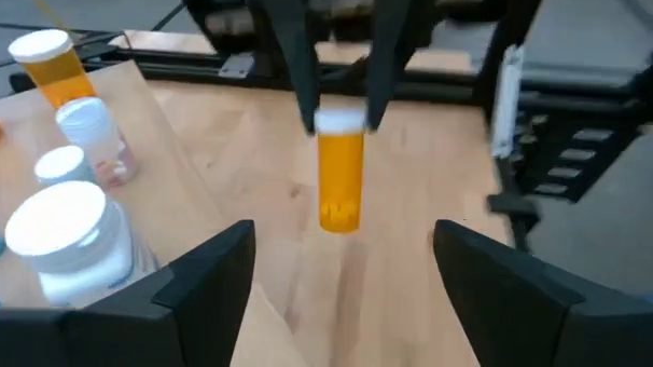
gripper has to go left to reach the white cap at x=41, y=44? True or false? true
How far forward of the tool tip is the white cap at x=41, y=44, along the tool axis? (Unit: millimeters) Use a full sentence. To be level with the white cap at x=41, y=44, the gripper must still advance 210 millimeters.
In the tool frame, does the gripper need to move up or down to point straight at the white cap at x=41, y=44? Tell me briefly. Move up.
